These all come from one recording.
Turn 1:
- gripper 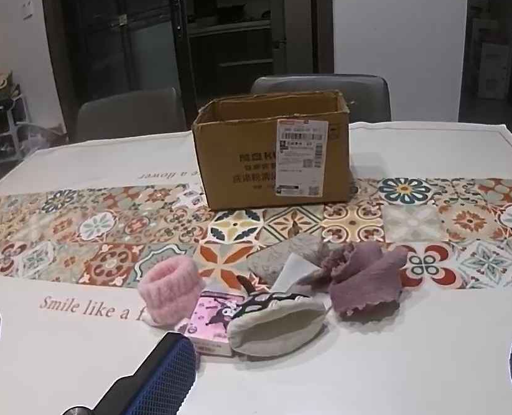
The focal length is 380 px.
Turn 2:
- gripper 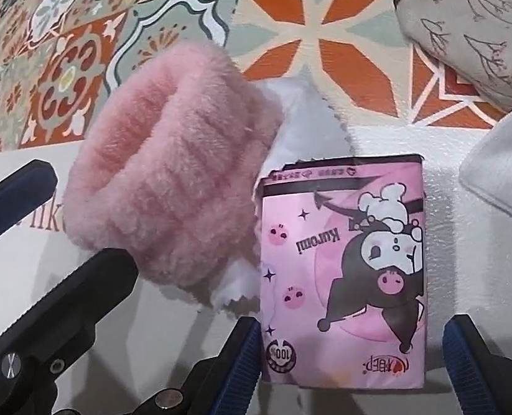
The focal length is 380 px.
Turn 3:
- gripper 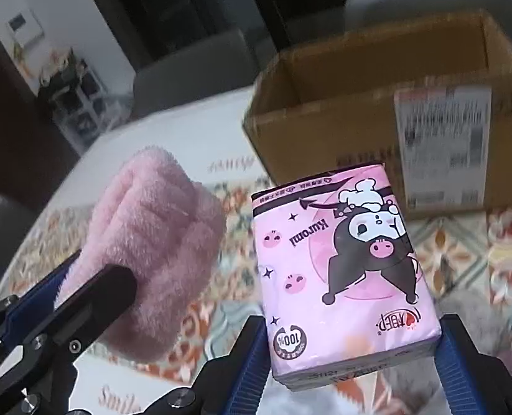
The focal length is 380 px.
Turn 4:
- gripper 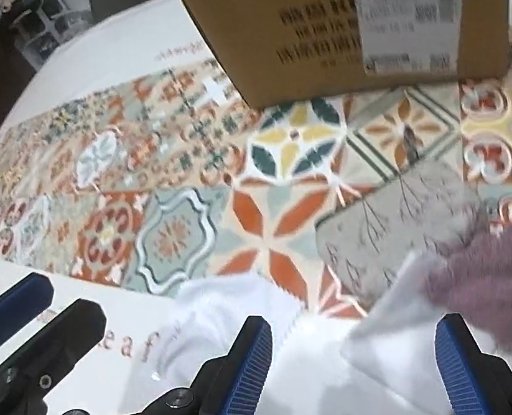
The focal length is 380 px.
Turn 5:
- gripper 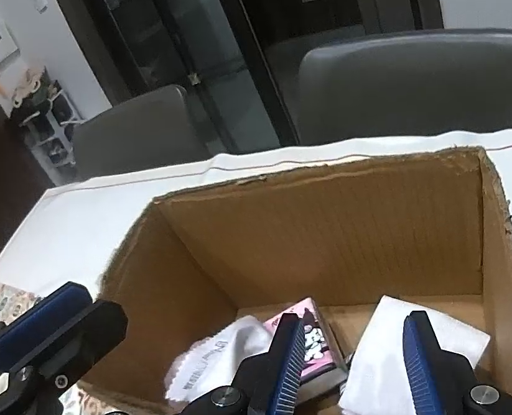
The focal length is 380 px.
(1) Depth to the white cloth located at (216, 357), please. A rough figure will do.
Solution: 232 mm
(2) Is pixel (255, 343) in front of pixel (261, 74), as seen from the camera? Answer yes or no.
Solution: yes
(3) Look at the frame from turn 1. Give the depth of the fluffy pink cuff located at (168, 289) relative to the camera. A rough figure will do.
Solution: 413 mm
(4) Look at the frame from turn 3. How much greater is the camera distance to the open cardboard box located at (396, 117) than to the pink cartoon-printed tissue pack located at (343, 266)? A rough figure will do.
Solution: 159 mm
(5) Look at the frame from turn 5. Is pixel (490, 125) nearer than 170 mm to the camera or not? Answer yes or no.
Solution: no
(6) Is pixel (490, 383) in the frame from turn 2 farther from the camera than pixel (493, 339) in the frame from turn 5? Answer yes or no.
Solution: no
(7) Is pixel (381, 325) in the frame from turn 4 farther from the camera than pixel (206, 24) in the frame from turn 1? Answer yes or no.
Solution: no
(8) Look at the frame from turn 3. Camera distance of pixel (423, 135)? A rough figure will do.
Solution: 273 mm
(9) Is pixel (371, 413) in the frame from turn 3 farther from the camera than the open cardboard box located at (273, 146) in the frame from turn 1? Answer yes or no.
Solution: no
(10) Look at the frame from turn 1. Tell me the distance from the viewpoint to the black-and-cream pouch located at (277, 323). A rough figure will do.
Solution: 368 mm
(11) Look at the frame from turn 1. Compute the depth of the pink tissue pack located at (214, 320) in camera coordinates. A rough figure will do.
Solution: 396 mm
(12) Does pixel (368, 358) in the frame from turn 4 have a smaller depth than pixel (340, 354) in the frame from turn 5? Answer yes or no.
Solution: yes
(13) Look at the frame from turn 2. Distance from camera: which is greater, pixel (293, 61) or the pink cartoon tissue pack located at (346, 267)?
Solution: pixel (293, 61)
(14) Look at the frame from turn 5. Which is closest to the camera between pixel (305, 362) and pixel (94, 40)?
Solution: pixel (305, 362)
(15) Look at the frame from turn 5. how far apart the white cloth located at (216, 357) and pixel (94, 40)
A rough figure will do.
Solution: 1850 mm
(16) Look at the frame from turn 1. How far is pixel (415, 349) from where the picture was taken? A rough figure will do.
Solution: 347 mm
